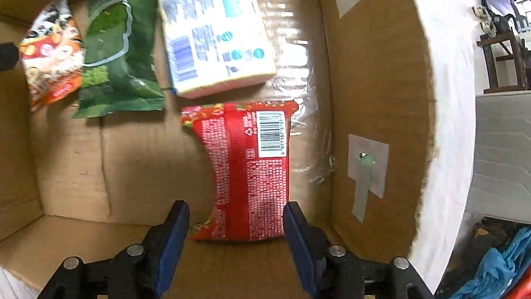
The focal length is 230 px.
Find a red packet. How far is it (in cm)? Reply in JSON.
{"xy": [246, 139], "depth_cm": 14.3}
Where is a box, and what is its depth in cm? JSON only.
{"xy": [56, 186], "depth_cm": 16.5}
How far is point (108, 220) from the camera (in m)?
0.166
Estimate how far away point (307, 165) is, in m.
0.158
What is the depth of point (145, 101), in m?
0.143
